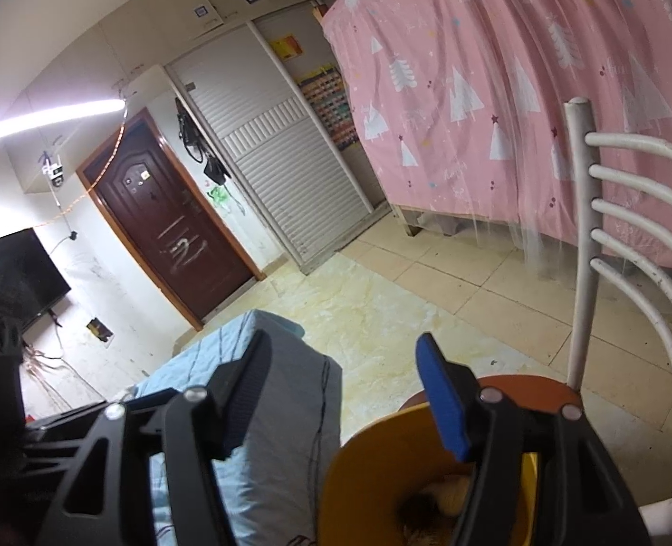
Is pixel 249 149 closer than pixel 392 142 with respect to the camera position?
No

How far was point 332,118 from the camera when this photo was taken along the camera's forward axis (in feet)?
6.83

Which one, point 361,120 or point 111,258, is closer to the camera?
point 361,120

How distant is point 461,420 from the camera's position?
0.07 m

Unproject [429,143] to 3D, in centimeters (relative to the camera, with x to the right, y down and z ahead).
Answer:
(43.6, -60.4, 122.5)

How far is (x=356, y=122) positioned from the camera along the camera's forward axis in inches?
62.04

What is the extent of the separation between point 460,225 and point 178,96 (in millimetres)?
2050

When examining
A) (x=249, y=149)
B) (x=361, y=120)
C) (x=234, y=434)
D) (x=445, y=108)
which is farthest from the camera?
(x=249, y=149)

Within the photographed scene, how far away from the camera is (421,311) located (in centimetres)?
132.0

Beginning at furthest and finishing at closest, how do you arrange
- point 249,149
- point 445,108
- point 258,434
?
point 249,149
point 445,108
point 258,434

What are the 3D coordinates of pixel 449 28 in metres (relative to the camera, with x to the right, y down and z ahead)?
(0.423, -0.925, 0.754)

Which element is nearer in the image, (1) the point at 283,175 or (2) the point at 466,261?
(2) the point at 466,261

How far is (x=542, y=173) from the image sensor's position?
77.0 centimetres

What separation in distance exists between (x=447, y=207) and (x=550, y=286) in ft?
2.08

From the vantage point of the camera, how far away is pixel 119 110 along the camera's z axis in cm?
159.9

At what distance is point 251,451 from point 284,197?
2018 millimetres

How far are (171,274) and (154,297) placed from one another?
0.968 ft

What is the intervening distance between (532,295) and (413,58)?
1.13 meters

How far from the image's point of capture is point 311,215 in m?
2.19

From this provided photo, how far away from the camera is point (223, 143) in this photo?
1.80 metres

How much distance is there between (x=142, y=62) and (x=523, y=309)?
2.73 metres

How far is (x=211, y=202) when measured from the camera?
2427mm

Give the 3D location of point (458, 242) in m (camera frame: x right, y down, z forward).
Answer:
(0.693, -0.174, 1.555)
